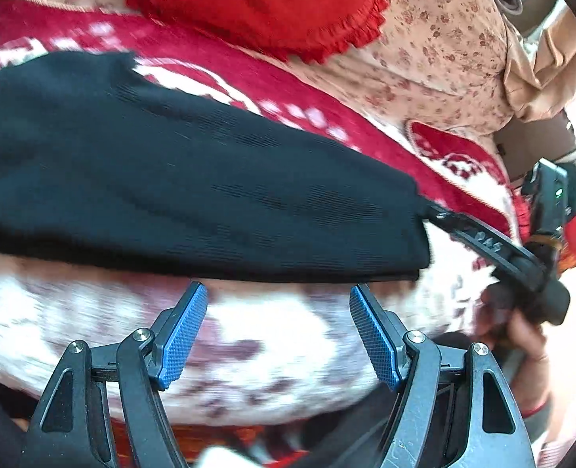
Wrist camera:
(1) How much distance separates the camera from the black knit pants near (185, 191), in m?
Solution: About 0.134 metres.
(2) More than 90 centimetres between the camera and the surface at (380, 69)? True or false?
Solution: False.
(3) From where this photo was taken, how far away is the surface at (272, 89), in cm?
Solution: About 22.9 centimetres.
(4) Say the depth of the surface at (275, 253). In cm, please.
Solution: About 15.9 centimetres.
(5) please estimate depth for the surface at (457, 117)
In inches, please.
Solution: About 20.9 inches.
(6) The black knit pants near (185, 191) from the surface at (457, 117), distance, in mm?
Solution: About 759 millimetres.
